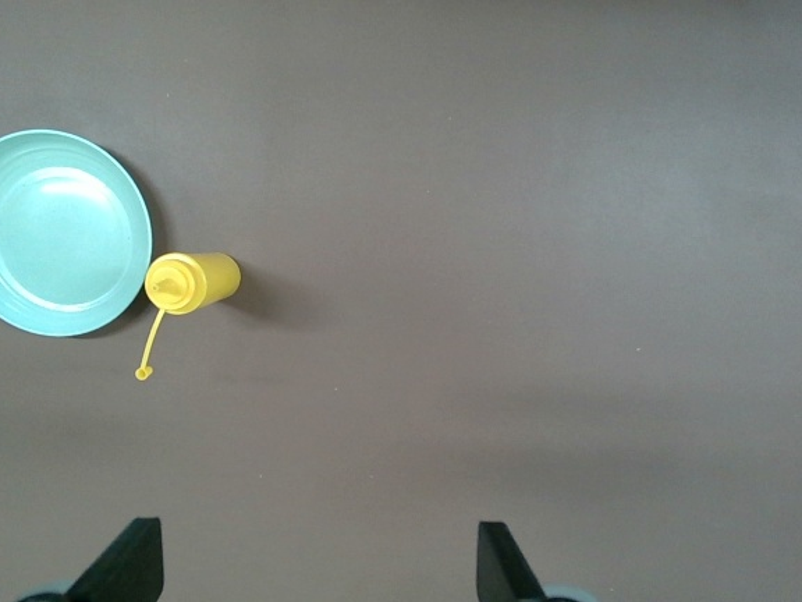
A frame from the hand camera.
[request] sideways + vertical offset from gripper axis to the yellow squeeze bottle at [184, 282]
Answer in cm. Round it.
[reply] It's 12 centimetres left and 7 centimetres up.
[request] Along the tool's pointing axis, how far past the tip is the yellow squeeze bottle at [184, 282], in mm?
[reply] Something like 257 millimetres.
